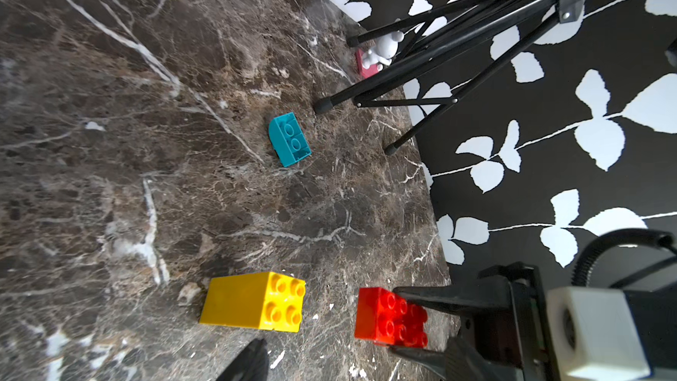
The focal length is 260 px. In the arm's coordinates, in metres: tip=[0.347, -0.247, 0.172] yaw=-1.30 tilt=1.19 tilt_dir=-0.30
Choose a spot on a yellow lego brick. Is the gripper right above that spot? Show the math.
Yellow lego brick: pixel (258, 301)
Spot straight below the gripper: (176, 339)
Error right in the image ≈ 0.013 m
Error up in the image ≈ 0.021 m
Image right, in the arm's axes = (cos(yaw), sin(yaw)) = (cos(-1.30), sin(-1.30)) = (0.267, -0.964)
Image up, in the arm's axes = (-sin(yaw), cos(yaw)) = (0.964, 0.267)
Move = error right × image right + error up × image up = 0.013 × (0.267, -0.964) + 0.021 × (0.964, 0.267) = (0.024, -0.007) m
New position = tip + move = (0.347, -0.247) + (0.024, -0.007) = (0.371, -0.254) m
Distance to move = √(0.024² + (-0.007)²) = 0.025 m
Lined up (within 0.02 m)? 0.025 ≥ 0.02, so no
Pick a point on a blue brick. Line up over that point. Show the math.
Blue brick: pixel (291, 147)
Spot straight below the gripper: (176, 339)
Error right in the image ≈ 0.060 m
Error up in the image ≈ 0.175 m
Image right, in the arm's axes = (cos(yaw), sin(yaw)) = (cos(-1.30), sin(-1.30)) = (0.267, -0.964)
Image up, in the arm's axes = (-sin(yaw), cos(yaw)) = (0.964, 0.267)
Move = error right × image right + error up × image up = 0.060 × (0.267, -0.964) + 0.175 × (0.964, 0.267) = (0.185, -0.011) m
New position = tip + move = (0.347, -0.247) + (0.185, -0.011) = (0.532, -0.258) m
Distance to move = √(0.185² + (-0.011)²) = 0.185 m
Already lined up (within 0.02 m)? 0.185 ≥ 0.02, so no
